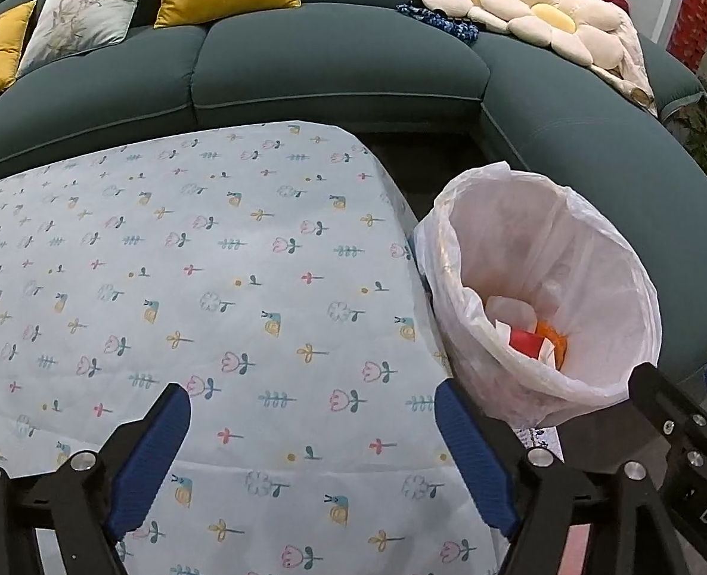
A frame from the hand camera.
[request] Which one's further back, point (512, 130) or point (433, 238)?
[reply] point (512, 130)
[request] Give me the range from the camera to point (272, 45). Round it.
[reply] 67 cm
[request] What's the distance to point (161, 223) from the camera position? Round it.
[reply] 30 cm
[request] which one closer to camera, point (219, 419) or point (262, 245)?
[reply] point (219, 419)
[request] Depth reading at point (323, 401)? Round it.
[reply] 23 cm
